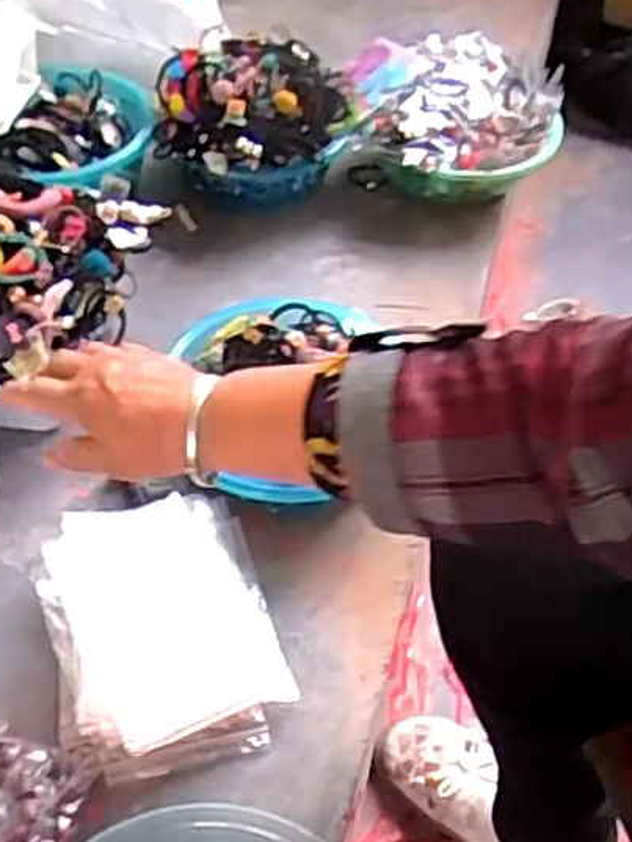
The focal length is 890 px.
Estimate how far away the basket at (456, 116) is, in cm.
103.6
